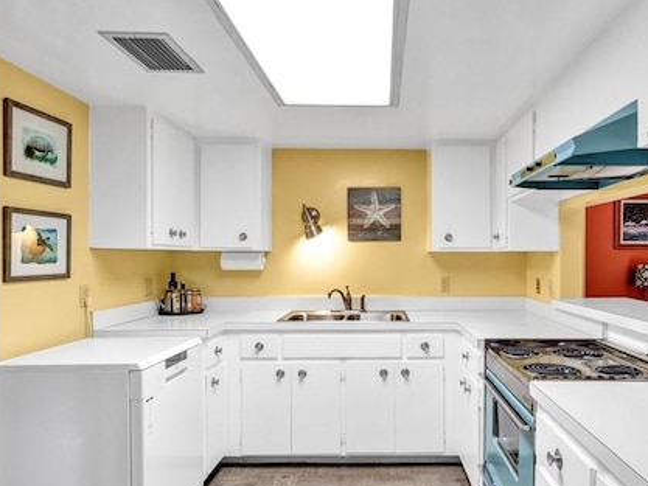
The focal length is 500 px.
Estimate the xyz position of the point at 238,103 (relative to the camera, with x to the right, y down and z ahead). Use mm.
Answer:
(-427, -718, 2704)

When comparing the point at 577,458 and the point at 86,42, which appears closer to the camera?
the point at 577,458

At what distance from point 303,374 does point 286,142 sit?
1.61 metres

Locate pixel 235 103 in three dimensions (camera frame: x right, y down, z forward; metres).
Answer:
(-0.44, -0.72, 2.71)

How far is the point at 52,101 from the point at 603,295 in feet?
11.1

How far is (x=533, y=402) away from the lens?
1.57 metres

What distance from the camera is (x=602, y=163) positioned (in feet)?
5.81

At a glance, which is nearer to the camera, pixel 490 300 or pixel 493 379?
pixel 493 379

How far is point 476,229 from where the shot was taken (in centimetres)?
331

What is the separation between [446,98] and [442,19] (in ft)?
2.74

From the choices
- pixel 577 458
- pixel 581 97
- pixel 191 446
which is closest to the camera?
pixel 577 458

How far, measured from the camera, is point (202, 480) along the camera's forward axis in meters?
2.76

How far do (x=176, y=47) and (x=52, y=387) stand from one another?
1435mm

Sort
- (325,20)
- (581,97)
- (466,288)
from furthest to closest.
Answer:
1. (466,288)
2. (581,97)
3. (325,20)

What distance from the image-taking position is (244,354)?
3184mm

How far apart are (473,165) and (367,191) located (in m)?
0.83

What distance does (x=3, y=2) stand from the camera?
179cm

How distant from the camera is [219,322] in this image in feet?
10.5

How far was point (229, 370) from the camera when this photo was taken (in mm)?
3163

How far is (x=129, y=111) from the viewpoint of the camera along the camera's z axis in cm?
294

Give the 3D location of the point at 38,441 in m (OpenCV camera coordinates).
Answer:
(-1.13, 0.80, 2.13)

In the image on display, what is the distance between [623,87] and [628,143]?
183mm

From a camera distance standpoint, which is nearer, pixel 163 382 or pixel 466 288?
pixel 163 382
